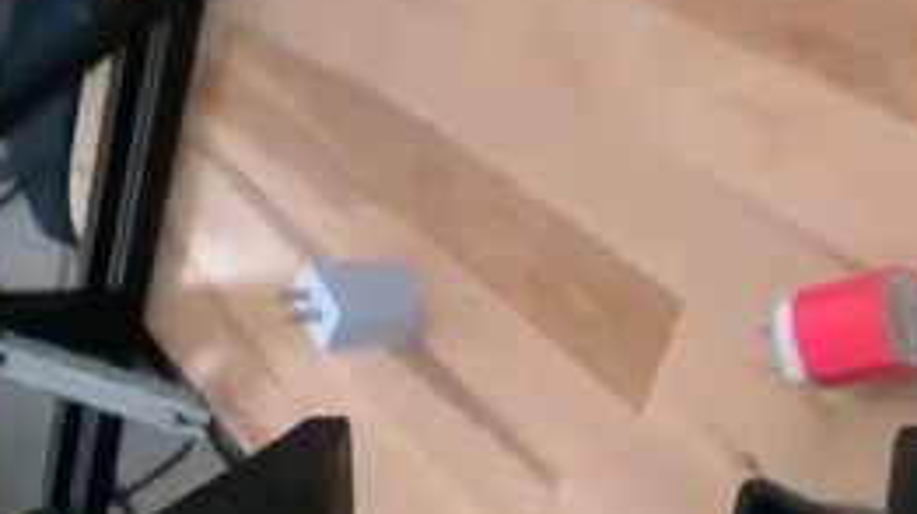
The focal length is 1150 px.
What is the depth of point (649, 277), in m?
0.406
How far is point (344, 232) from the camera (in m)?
0.552
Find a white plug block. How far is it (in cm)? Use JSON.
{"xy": [351, 302], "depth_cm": 48.5}
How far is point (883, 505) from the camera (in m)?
0.337
